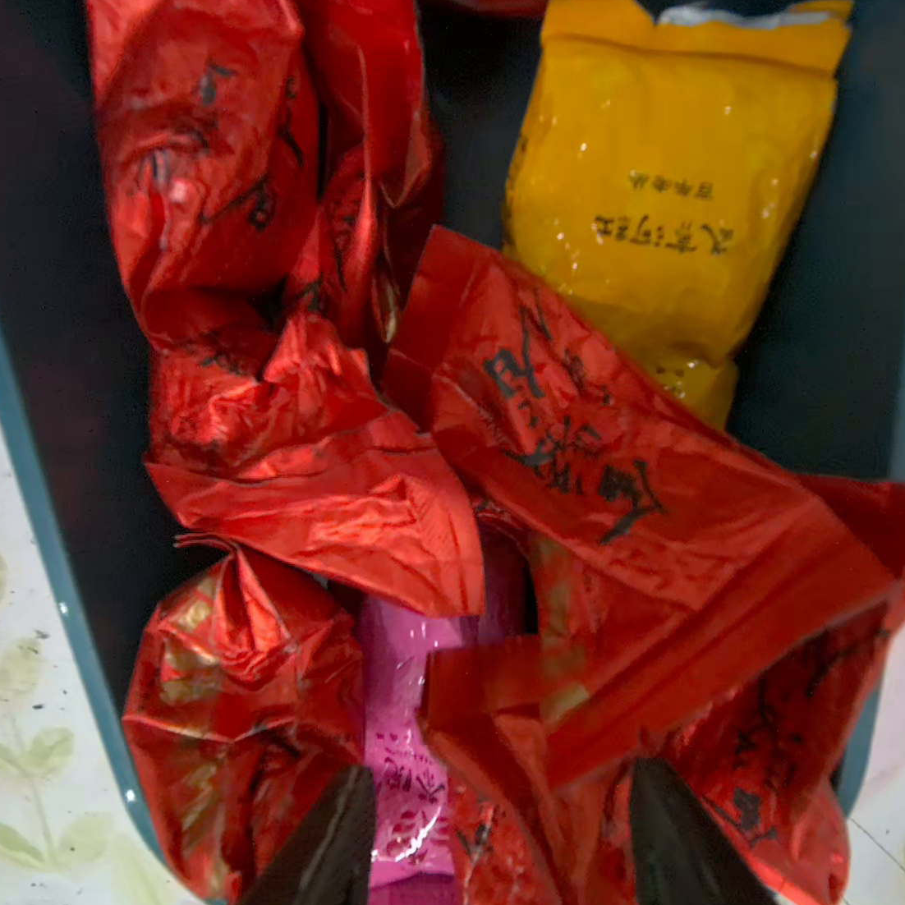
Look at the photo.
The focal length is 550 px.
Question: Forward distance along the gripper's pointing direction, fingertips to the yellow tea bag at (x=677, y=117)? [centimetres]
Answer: 5.7

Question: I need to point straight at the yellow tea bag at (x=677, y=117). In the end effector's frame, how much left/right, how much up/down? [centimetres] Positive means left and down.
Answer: -3.2, -9.8

